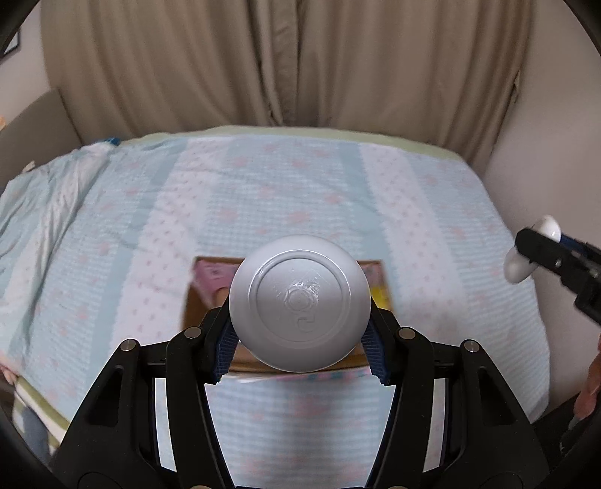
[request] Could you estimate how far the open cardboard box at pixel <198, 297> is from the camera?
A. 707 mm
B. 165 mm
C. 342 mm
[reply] C
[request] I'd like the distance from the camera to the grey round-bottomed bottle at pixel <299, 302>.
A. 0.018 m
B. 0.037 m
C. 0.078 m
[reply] C
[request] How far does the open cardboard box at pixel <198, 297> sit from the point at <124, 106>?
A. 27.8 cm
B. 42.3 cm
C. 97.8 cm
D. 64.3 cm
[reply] C
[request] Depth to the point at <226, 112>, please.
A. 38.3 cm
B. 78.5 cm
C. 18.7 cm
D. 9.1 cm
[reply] B
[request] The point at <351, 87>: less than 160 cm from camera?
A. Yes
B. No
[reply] A
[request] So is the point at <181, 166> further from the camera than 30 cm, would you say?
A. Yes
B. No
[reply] A
